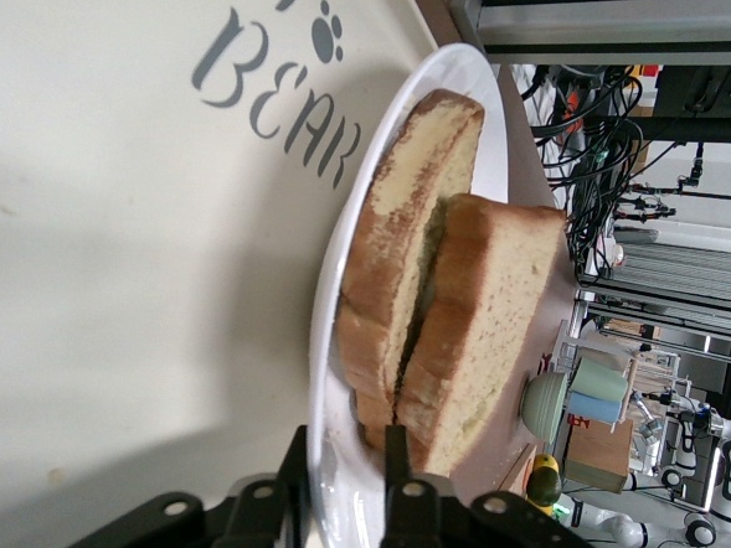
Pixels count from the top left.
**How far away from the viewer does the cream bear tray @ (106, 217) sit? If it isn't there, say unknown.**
0.110 meters.

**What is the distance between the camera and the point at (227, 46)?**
0.131 meters.

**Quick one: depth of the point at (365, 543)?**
0.179 meters.

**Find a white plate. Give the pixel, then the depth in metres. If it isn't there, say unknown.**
(441, 76), 0.169 meters

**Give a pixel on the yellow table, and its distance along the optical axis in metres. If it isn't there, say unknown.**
unknown

